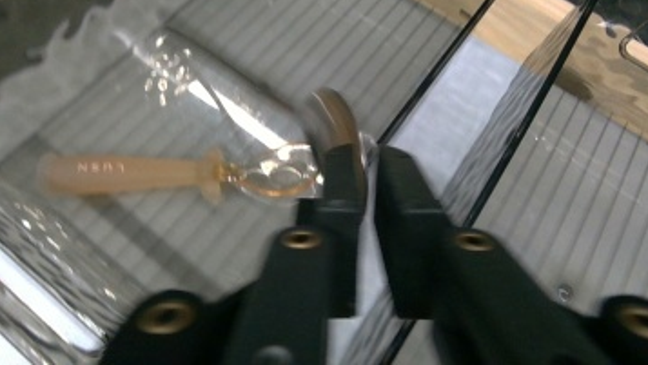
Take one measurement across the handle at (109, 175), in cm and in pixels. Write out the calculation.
Actual span ≈ 7.9 cm
Edges: (39, 175), (216, 175)
Apparent span = 216 - 39 = 177 px
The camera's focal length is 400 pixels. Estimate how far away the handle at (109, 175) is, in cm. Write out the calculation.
Distance = focal length · actual span / apparent span = 400 · 7.9 / 177 = 17.9 cm
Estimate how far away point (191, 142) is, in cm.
20.8
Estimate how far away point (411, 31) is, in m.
0.247
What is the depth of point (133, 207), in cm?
19.2
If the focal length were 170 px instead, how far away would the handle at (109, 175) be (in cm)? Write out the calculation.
Distance = focal length · actual span / apparent span = 170 · 7.9 / 177 = 7.6 cm
